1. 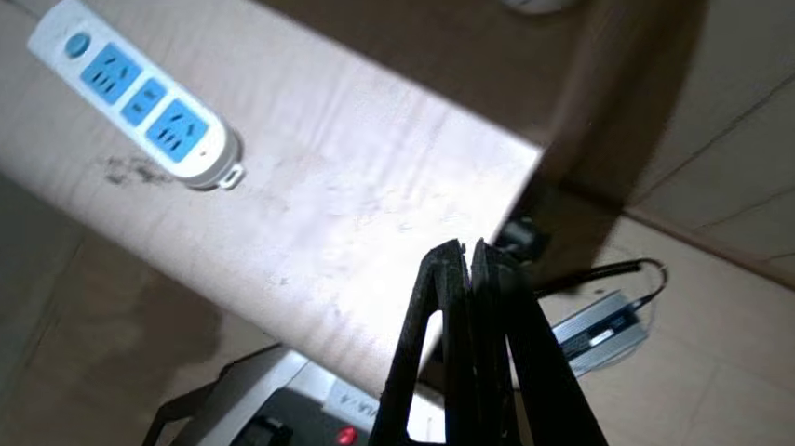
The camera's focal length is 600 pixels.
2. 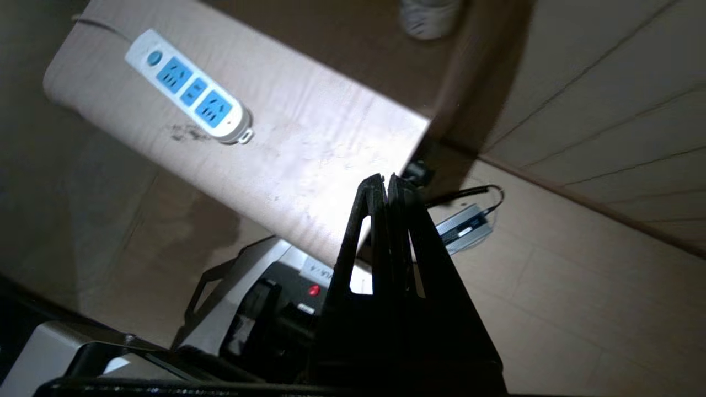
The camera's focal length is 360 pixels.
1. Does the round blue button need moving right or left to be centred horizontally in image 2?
Right.
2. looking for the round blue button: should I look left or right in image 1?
Left.
